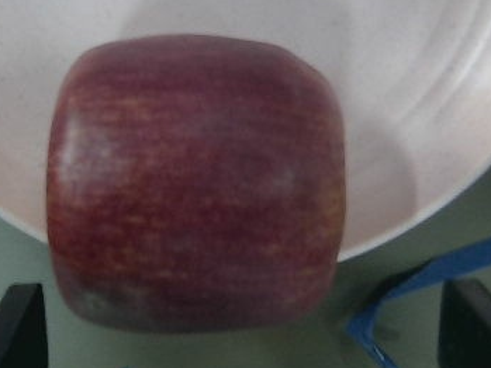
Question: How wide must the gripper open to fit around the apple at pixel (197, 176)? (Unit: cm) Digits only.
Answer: 6.5

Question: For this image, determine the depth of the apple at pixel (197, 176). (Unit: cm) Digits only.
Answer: 13.5

